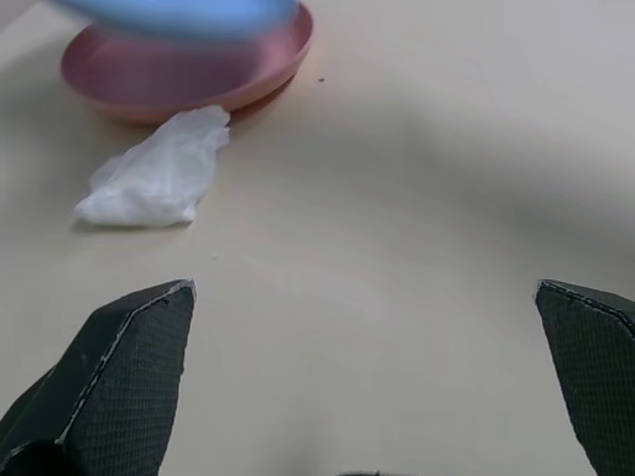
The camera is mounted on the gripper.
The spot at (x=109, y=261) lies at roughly 0.26 metres from the camera.
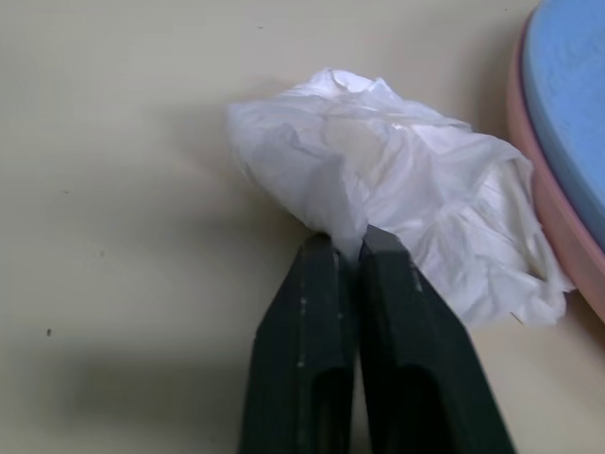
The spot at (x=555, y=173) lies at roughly 0.10 metres from the camera.
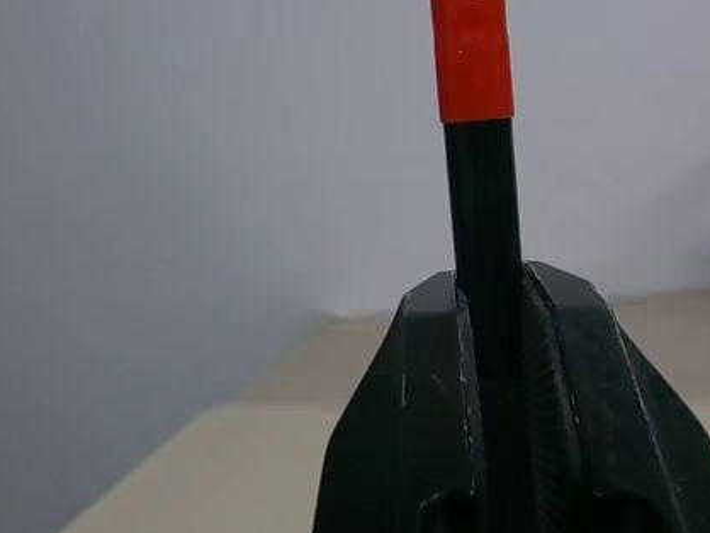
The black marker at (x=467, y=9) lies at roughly 0.09 metres from the camera.
